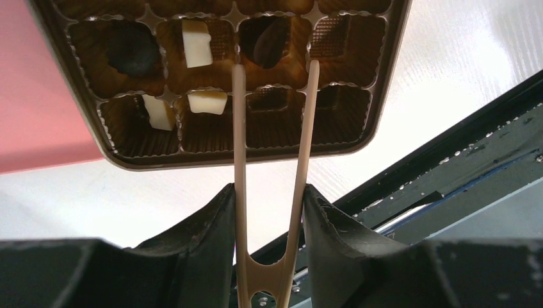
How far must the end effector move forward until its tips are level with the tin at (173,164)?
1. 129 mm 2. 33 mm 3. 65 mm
2

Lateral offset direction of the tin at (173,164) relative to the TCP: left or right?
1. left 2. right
1

